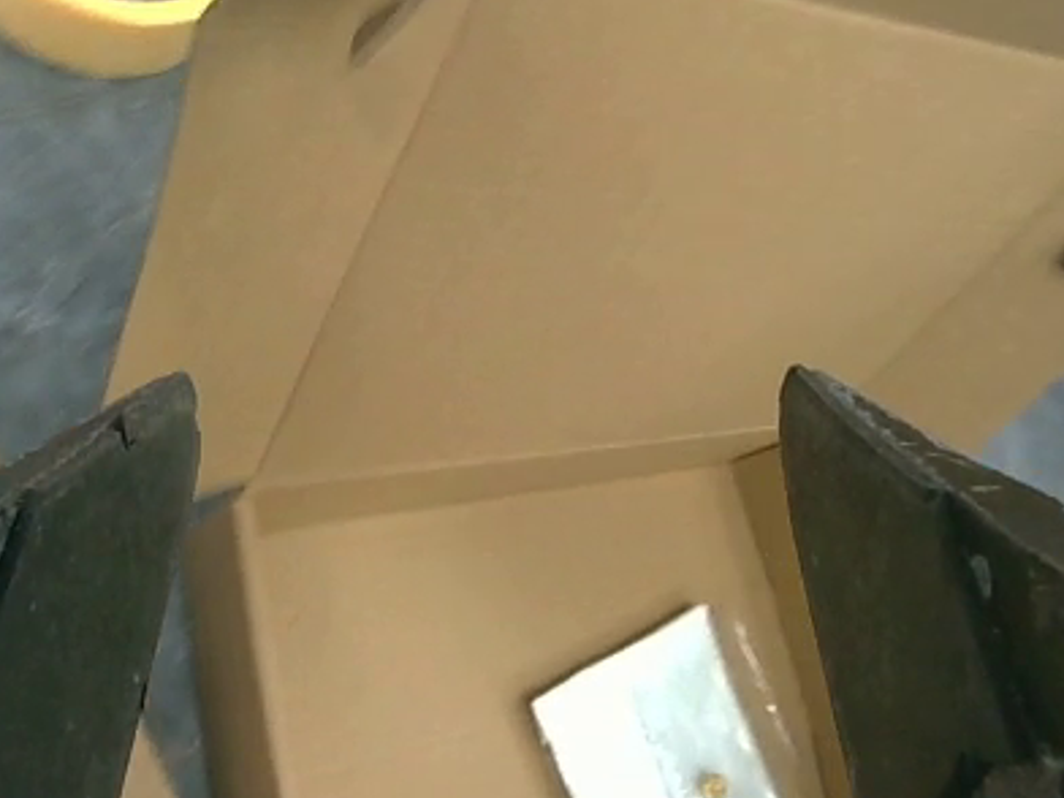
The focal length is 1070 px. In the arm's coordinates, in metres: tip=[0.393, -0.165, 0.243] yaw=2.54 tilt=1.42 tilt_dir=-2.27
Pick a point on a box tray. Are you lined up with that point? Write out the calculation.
Box tray: at (430, 609)
Spot straight below the gripper: (96, 651)
Offset right in the image ~ 0.116 m
Offset up in the image ~ 0.025 m
Image right, in the arm's axes = (cos(yaw), sin(yaw)) = (cos(2.54), sin(2.54)) = (-0.824, 0.566)
Image up, in the arm's axes = (-sin(yaw), cos(yaw)) = (-0.566, -0.824)
Move = offset right * image right + offset up * image up = 0.116 * (-0.824, 0.566) + 0.025 * (-0.566, -0.824) = (-0.110, 0.045) m
Target = tip + move = (0.393, -0.165) + (-0.110, 0.045) = (0.283, -0.120) m
Length of the move = sqrt((-0.110)**2 + 0.045**2) = 0.119 m
Lined up (within 0.02 m)? 0.119 >= 0.02, so no
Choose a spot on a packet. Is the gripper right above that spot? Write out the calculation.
Packet: at (688, 755)
Spot straight below the gripper: (96, 651)
Offset right in the image ~ 0.233 m
Offset up in the image ~ -0.020 m
Image right, in the arm's axes = (cos(yaw), sin(yaw)) = (cos(2.54), sin(2.54)) = (-0.824, 0.566)
Image up, in the arm's axes = (-sin(yaw), cos(yaw)) = (-0.566, -0.824)
Move = offset right * image right + offset up * image up = 0.233 * (-0.824, 0.566) + (-0.020) * (-0.566, -0.824) = (-0.181, 0.148) m
Target = tip + move = (0.393, -0.165) + (-0.181, 0.148) = (0.212, -0.017) m
Length of the move = sqrt((-0.181)**2 + 0.148**2) = 0.234 m
Lined up (within 0.02 m)? 0.234 >= 0.02, so no
